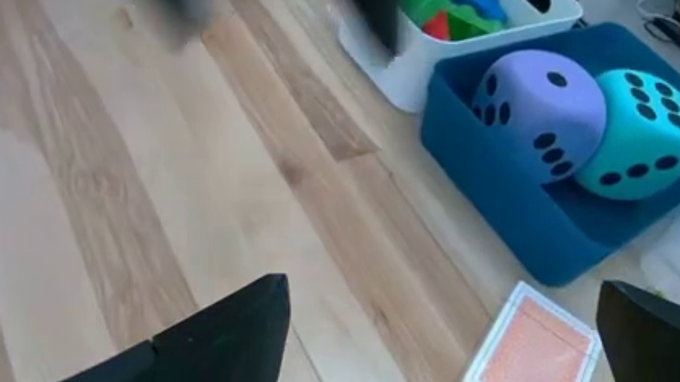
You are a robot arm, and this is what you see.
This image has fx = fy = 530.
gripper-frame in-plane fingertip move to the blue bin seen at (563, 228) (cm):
right by 9.5 and down by 7.5
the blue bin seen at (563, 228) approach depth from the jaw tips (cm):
21.8
